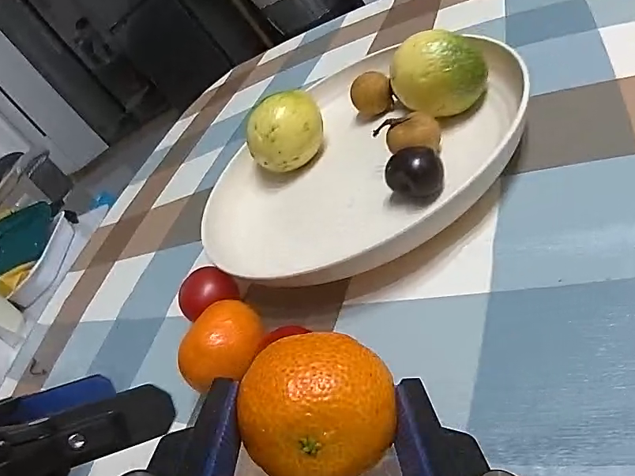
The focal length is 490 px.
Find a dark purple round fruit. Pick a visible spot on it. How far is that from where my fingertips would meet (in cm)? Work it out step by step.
Where the fingertips would meet: pixel (320, 409), depth ≈ 12.9 cm
Dark purple round fruit: pixel (413, 170), depth ≈ 20.7 cm
Ahead = object depth - fingertip depth = 20.7 - 12.9 = 7.8 cm
Right of the fingertips ≈ 4.1 cm
Down from the fingertips ≈ -8.2 cm
Distance = sqrt(ahead^2 + right^2 + down^2) = sqrt(7.8^2 + 4.1^2 + (-8.2)^2) = 12.0 cm
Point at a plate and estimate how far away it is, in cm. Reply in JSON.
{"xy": [325, 221], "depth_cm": 25.5}
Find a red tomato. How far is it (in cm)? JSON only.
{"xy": [207, 285], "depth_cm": 23.5}
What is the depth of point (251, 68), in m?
0.579
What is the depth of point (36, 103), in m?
2.829
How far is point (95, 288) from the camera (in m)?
0.394
